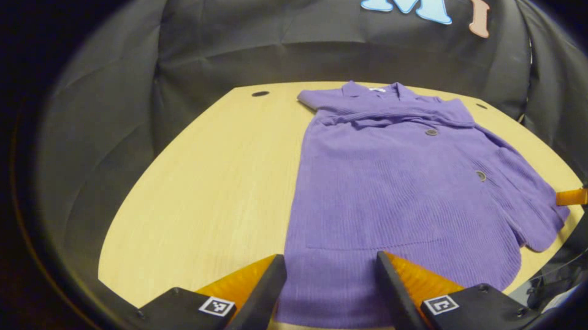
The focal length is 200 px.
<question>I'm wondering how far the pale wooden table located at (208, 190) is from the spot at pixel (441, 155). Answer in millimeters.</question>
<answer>360 mm</answer>
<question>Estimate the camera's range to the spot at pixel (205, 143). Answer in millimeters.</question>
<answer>367 mm</answer>
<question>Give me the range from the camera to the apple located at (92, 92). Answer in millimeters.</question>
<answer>not visible</answer>
